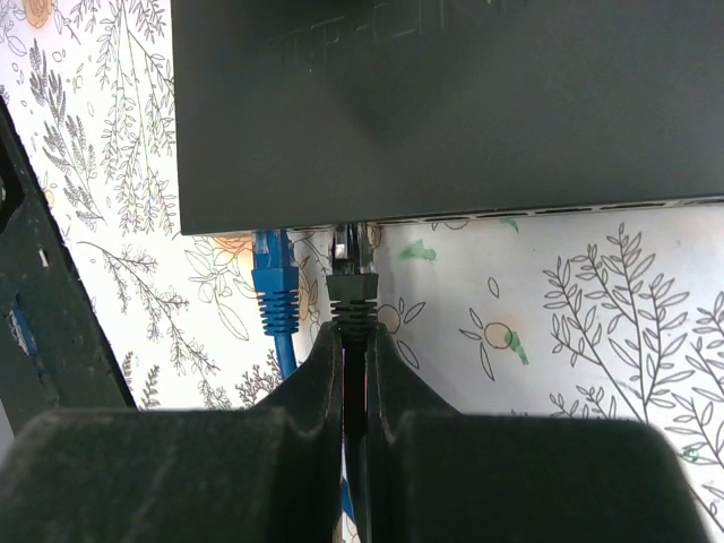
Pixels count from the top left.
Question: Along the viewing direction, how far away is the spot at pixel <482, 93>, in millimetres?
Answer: approximately 99 millimetres

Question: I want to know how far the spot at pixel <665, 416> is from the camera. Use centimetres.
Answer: approximately 11.5 centimetres

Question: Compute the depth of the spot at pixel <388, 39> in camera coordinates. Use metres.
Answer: approximately 0.109 metres

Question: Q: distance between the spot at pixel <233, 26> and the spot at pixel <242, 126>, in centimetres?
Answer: approximately 3.0 centimetres

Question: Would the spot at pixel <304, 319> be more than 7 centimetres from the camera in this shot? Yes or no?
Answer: yes

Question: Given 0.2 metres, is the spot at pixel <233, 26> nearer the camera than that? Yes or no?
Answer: yes

